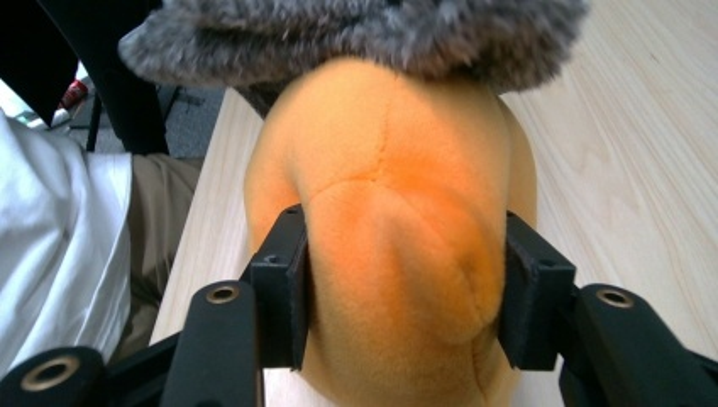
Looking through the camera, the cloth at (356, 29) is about 8.5 cm away.
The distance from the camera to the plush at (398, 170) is 7.6 cm.
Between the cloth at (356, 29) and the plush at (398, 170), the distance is 3.6 cm.
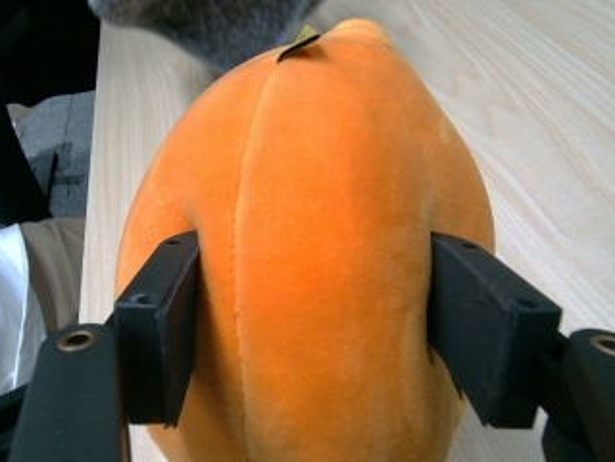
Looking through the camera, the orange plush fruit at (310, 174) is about 8.3 cm away.
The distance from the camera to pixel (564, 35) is 28.6 cm.
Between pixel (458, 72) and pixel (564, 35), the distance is 7.5 cm.
